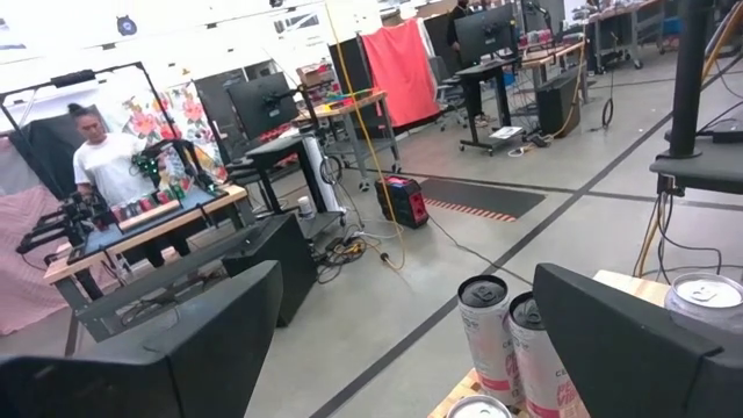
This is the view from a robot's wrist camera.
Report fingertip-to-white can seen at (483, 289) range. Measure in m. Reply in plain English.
About 0.327 m straight-line.
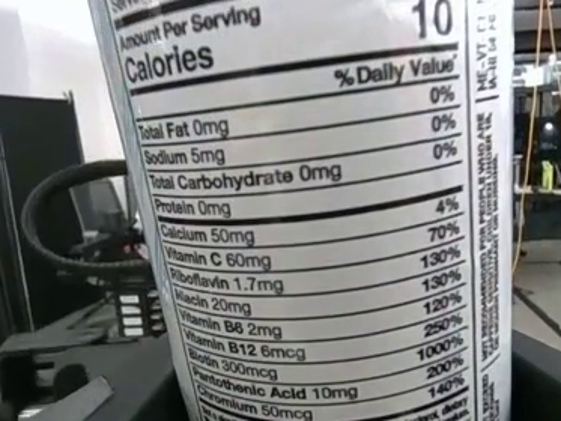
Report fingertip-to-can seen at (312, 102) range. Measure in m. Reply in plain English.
About 0.067 m straight-line.
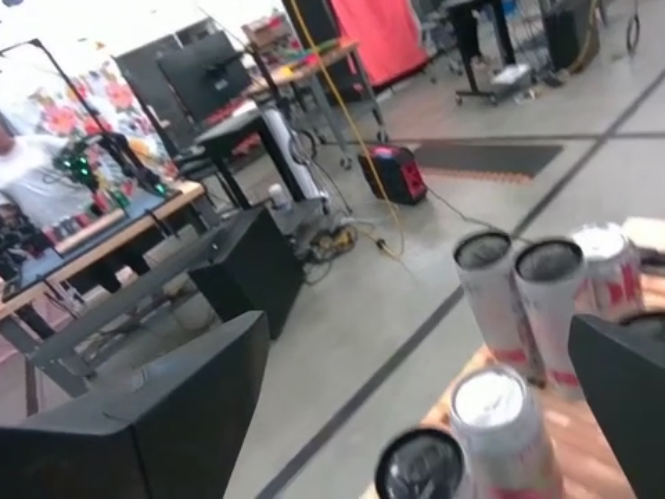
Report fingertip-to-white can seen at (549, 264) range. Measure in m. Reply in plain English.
About 0.276 m straight-line.
